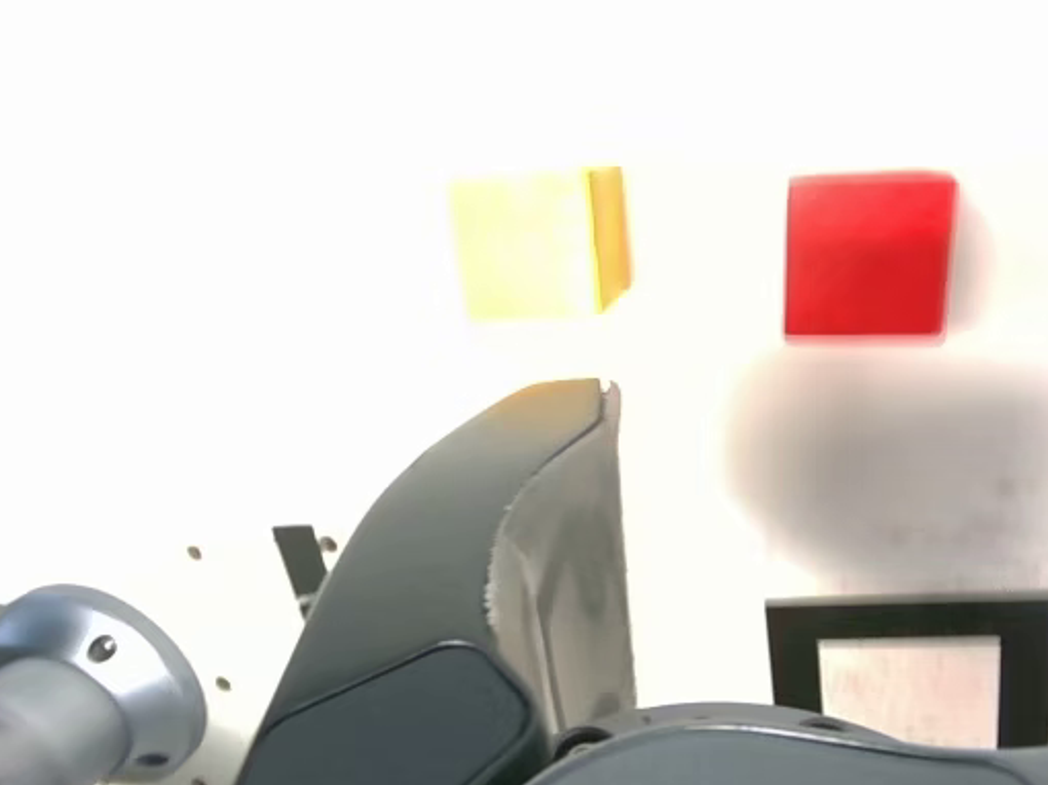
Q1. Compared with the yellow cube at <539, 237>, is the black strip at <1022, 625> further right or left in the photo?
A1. Right

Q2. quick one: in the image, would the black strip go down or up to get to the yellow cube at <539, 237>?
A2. Up

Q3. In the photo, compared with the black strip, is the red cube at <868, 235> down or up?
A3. Up

